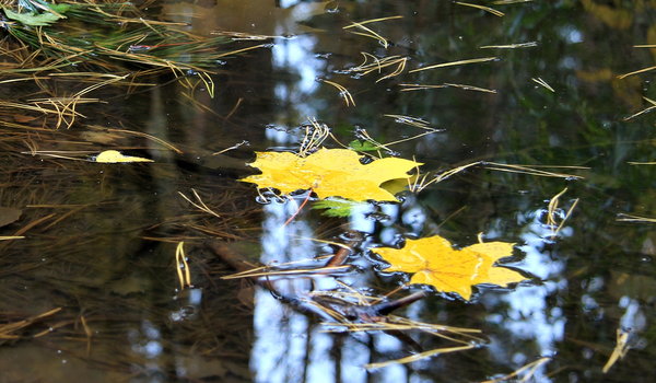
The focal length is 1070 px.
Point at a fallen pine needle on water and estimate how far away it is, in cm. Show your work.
Pixel: (420, 356)
Endpoints: (364, 367), (476, 346)
Span in pixels = √((476 - 364)² + (367 - 346)²) = 114 px
Actual span ≈ 6.9 cm
Depth = focal length · actual span / span in pixels = 1070 · 6.9 / 114 = 64.8 cm
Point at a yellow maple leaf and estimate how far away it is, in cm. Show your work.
Pixel: (329, 174)
Endpoints: (242, 178), (408, 176)
Span in pixels = √((408 - 242)² + (178 - 176)²) = 166 px
Actual span ≈ 12.1 cm
Depth = focal length · actual span / span in pixels = 1070 · 12.1 / 166 = 78.0 cm
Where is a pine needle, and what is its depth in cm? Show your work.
Pixel: (511, 46)
Endpoints: (479, 47), (537, 44)
Span in pixels = √((537 - 479)² + (47 - 44)²) = 58 px
Actual span ≈ 5.4 cm
Depth = focal length · actual span / span in pixels = 1070 · 5.4 / 58 = 99.6 cm
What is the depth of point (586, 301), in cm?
68.5
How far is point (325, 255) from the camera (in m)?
0.713
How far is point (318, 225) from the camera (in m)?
0.737
